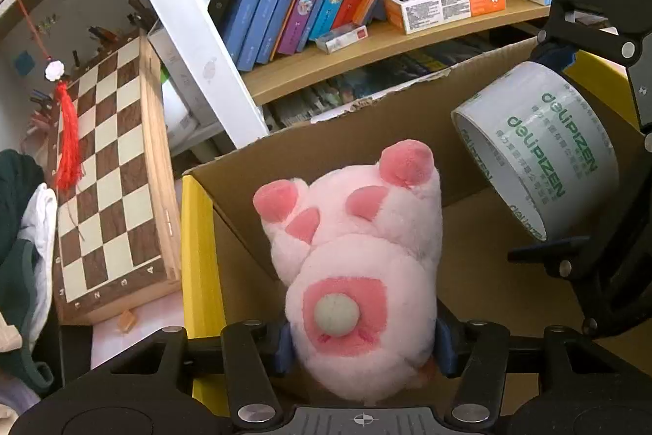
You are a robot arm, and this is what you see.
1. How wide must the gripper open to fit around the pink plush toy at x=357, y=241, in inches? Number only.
2.1
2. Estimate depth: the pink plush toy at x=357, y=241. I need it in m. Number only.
0.114
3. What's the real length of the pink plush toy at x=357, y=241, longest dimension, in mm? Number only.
77
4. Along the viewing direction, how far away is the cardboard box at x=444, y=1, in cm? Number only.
36.0
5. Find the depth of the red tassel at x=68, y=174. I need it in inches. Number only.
10.5
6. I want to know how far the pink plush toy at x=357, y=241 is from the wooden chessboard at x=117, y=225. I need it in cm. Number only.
24.3
